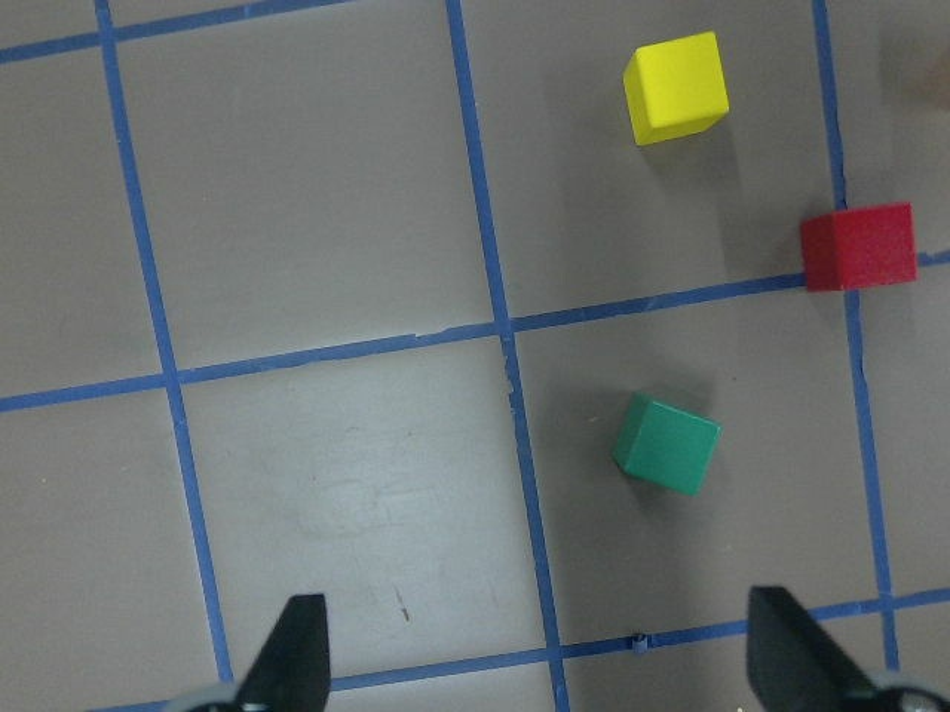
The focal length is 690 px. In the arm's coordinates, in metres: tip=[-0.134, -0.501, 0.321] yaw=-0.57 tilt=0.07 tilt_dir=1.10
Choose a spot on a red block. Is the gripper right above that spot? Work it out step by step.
Red block: pixel (858, 248)
Going straight down, the gripper lands at: (504, 420)
Gap right in the picture: about 0.220 m
Gap up in the picture: about 0.110 m
Picture right, in the arm's axes = (cos(yaw), sin(yaw)) = (cos(-0.57), sin(-0.57)) = (0.842, -0.540)
Picture up, in the arm's axes = (-sin(yaw), cos(yaw)) = (0.540, 0.842)
Move = gap right * picture right + gap up * picture up = 0.220 * (0.842, -0.540) + 0.110 * (0.540, 0.842) = (0.245, -0.026) m
Goal = tip + move = (-0.134, -0.501) + (0.245, -0.026) = (0.111, -0.527) m
Length of the move = sqrt(0.245^2 + (-0.026)^2) = 0.246 m
Lined up (within 0.02 m)? 0.246 >= 0.02, so no
